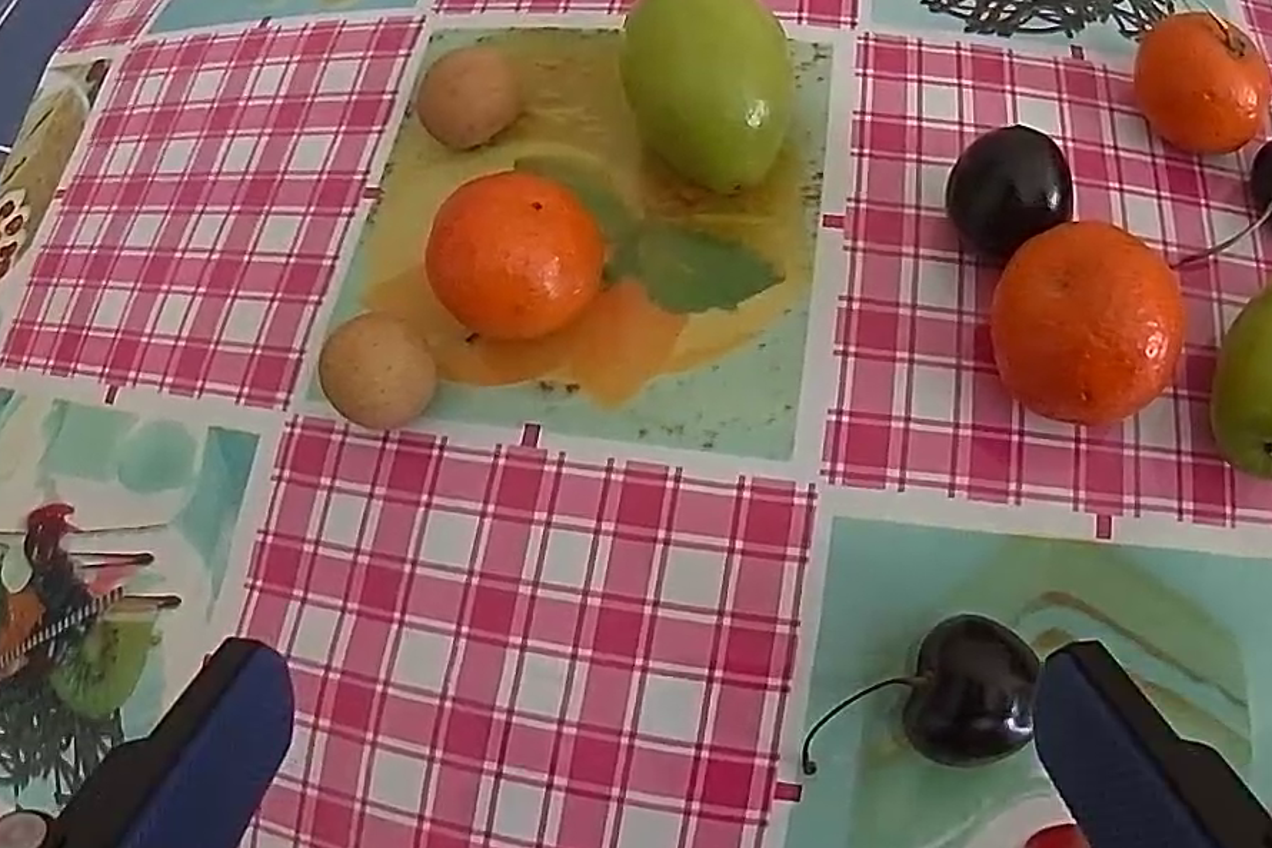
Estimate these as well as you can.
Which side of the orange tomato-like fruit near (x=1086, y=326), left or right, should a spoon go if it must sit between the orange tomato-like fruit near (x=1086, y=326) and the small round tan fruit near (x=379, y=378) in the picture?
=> left
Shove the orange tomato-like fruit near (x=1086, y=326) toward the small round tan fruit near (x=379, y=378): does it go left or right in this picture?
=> left
